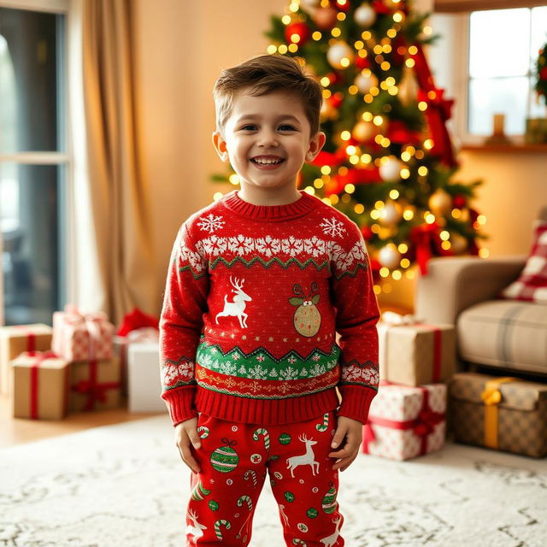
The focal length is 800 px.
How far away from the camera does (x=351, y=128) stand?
11.9 feet

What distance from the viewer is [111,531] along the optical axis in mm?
1950

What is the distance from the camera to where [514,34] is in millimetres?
4109

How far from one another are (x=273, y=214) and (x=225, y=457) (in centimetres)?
40

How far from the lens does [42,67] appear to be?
3.81 metres

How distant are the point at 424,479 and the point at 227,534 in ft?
3.79

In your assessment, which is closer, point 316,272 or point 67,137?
point 316,272

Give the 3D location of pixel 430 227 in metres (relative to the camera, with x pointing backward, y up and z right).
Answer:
(-3.44, 0.20, 0.67)

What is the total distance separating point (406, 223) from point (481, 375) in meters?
0.93

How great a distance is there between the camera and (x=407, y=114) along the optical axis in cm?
362

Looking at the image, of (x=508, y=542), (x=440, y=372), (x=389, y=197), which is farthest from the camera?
(x=389, y=197)

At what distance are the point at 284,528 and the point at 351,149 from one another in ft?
8.08

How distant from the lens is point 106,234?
151 inches

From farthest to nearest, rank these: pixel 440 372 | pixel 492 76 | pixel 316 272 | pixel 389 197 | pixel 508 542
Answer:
pixel 492 76, pixel 389 197, pixel 440 372, pixel 508 542, pixel 316 272

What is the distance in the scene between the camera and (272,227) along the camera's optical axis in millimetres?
1284

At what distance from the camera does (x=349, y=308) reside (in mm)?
1354

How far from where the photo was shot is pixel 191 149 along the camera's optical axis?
4164 millimetres

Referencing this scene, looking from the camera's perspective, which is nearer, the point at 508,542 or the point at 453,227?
the point at 508,542

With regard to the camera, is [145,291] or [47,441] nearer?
[47,441]

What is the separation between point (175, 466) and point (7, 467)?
50 cm

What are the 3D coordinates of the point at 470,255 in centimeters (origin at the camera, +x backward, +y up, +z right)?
(-366, 8, 90)

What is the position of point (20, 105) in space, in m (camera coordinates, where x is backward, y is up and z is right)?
(-3.77, 0.79, -1.18)

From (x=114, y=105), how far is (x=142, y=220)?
56cm
